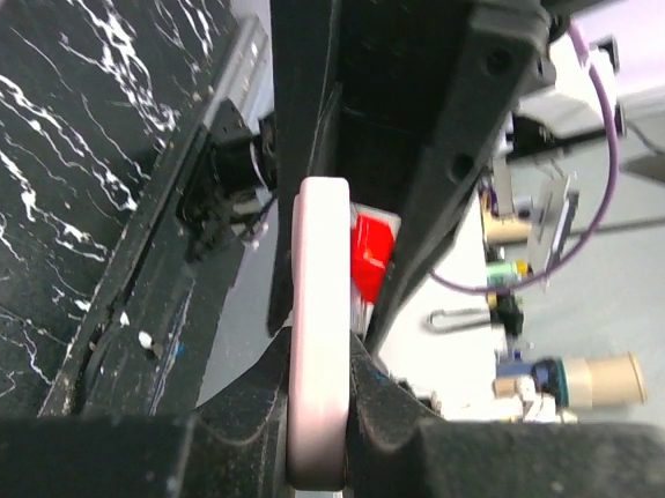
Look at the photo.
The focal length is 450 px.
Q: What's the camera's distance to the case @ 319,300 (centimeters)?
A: 9.5 centimeters
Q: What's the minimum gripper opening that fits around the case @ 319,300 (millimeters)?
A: 12 millimeters
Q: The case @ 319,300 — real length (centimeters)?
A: 6.9 centimeters
